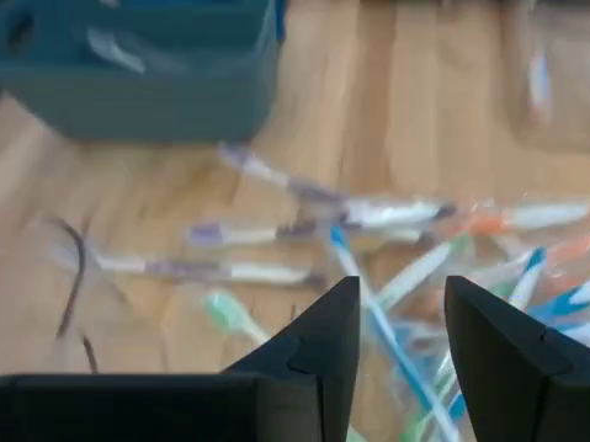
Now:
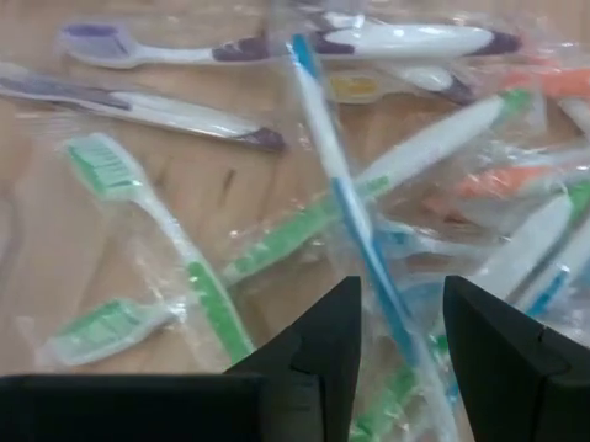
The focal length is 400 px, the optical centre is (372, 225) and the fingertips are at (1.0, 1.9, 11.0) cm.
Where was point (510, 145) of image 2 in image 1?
[459, 268]
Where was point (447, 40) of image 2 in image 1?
[414, 213]
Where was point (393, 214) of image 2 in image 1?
[400, 317]
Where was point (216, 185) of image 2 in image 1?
[287, 313]
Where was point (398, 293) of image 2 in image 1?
[412, 363]
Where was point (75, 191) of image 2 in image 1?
[206, 329]
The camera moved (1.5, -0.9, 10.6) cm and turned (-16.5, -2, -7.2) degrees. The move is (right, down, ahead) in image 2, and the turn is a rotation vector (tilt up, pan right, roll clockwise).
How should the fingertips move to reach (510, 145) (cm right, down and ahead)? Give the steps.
Match in image 1: (459, 268)
Lens distortion: small
Corrected for the turn = (459, 268) rotated by (16.5, 2, 7.2) degrees = (476, 164)
Parallax in x = 476 - 510 = -34 px
Pixels from centre = 476 - 372 = 104 px
Depth = (focal length * move right - pixels from centre * move ahead) / parallax = (400 * 1.5 - 104 * 10.6) / (-34) = (600 - 1102.4) / (-34) = -502.4 / (-34) = 14.8 cm
Right of the camera = (x - centre x) * depth / focal length = (510 - 372) * 14.8 / 400 = 5.1 cm
Down from the camera = (y - centre y) * depth / focal length = (145 - 225) * 14.8 / 400 = -3.0 cm
Offset = (right, down, depth) - fingertips = (5.1, -3.0, 14.8) - (1.0, 1.9, 11.0) = (4.1, -4.9, 3.8) cm
Would closing now pinch that exact spot? no
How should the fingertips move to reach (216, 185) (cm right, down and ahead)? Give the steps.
Match in image 1: (287, 313)
Lens distortion: small
Corrected for the turn = (287, 313) rotated by (16.5, 2, 7.2) degrees = (300, 186)
Parallax in x = 300 - 216 = 84 px
Pixels from centre = 300 - 372 = -72 px
Depth = (focal length * move right - pixels from centre * move ahead) / parallax = (400 * 1.5 - (-72) * 10.6) / 84 = (600 - (-763.2)) / 84 = 1363.2 / 84 = 16.2 cm
Right of the camera = (x - centre x) * depth / focal length = (216 - 372) * 16.2 / 400 = -6.3 cm
Down from the camera = (y - centre y) * depth / focal length = (185 - 225) * 16.2 / 400 = -1.6 cm
Offset = (right, down, depth) - fingertips = (-6.3, -1.6, 16.2) - (1.0, 1.9, 11.0) = (-7.3, -3.5, 5.2) cm
Would closing now pinch that exact spot? no
